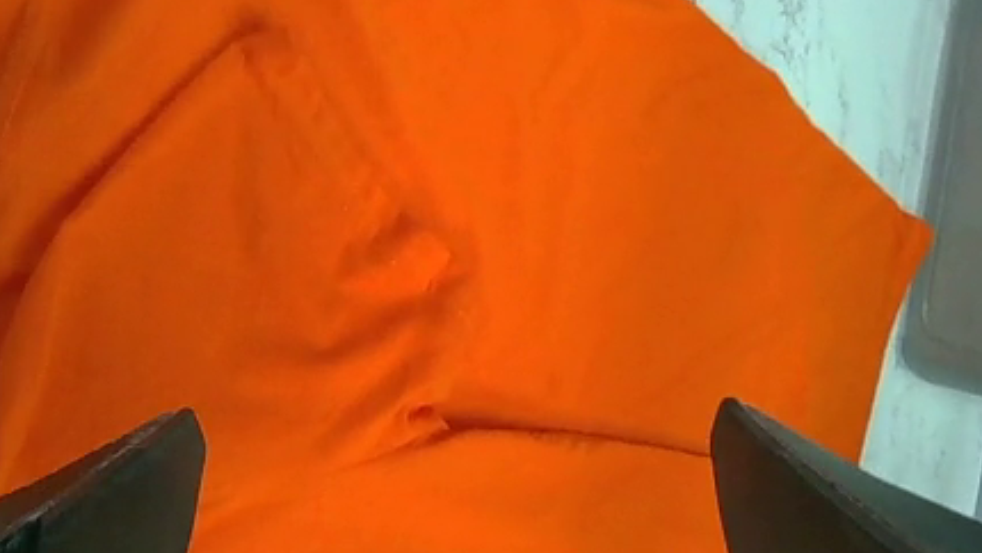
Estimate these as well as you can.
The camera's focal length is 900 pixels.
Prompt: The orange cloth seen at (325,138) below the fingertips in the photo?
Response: No.

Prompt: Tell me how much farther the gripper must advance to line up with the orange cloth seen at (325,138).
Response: That'd be 188 millimetres.

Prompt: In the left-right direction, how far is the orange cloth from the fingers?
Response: 50 millimetres left.

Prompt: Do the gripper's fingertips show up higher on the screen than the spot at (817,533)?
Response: Yes.

